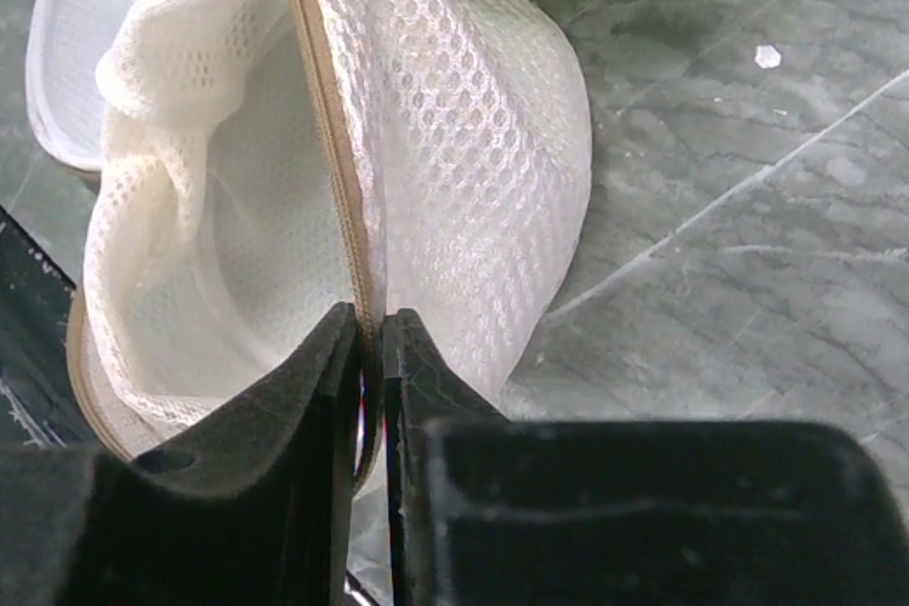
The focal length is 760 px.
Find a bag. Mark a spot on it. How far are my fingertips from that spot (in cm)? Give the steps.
Where the fingertips would meet: at (372, 326), depth ≈ 14.9 cm
Bag: at (343, 129), depth ≈ 14.7 cm
Ahead = object depth − fingertip depth = 14.7 − 14.9 = -0.2 cm
Right of the fingertips ≈ -0.6 cm
Down from the fingertips ≈ -3.8 cm
Straight-line distance = √(ahead² + right² + down²) = √((-0.2)² + (-0.6)² + (-3.8)²) = 3.9 cm
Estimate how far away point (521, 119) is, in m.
0.18
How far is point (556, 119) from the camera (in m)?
0.20
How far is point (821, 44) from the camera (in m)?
0.21
